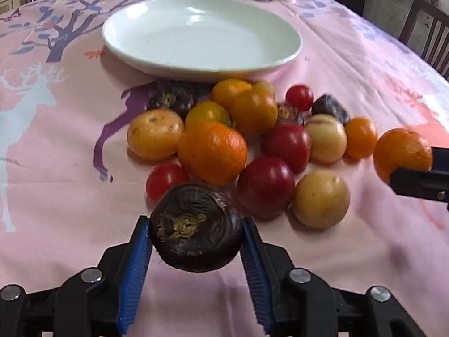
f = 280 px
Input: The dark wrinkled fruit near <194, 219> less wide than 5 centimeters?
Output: yes
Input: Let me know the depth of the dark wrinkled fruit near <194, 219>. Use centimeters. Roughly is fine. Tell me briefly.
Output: About 11 centimeters.
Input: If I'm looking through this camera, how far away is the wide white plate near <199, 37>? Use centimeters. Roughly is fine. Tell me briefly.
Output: I'd say 35 centimeters.
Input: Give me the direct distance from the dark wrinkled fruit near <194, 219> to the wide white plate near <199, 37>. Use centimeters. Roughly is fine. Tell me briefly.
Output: Close to 31 centimeters.
